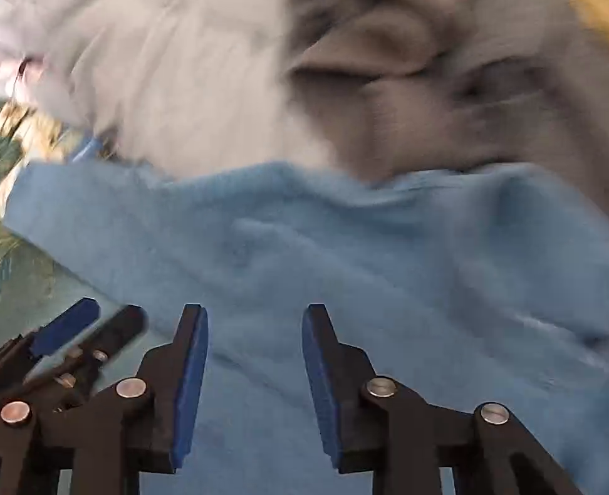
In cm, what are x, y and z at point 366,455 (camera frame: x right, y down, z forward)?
(1.4, 4.2, 7.0)

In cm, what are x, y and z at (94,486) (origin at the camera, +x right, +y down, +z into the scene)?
(-3.4, 4.2, 4.9)

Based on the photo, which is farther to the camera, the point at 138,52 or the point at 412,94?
the point at 138,52

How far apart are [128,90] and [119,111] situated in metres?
0.016

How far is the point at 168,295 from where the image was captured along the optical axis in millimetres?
203

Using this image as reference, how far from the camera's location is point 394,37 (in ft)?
0.564

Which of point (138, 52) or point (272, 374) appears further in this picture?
point (138, 52)

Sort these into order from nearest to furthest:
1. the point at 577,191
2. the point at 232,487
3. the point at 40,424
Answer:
the point at 40,424
the point at 577,191
the point at 232,487

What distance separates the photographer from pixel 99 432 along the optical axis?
0.062 m

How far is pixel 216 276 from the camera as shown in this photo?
0.198 m

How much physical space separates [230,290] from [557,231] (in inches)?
6.31

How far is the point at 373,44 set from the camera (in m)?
0.177

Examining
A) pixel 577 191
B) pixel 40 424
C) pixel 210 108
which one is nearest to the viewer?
pixel 40 424

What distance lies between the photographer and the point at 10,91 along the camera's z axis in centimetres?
32.2

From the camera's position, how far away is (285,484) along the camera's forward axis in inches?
6.44

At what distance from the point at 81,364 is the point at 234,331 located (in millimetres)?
78

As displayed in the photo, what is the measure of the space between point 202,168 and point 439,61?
0.145 meters

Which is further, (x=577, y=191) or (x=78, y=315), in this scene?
(x=78, y=315)

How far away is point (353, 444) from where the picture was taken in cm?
7.0

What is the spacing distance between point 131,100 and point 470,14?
0.698 ft

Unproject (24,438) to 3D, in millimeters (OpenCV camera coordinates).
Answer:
(-53, 40, 54)

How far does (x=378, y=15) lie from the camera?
167 mm

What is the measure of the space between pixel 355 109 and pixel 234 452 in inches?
7.20
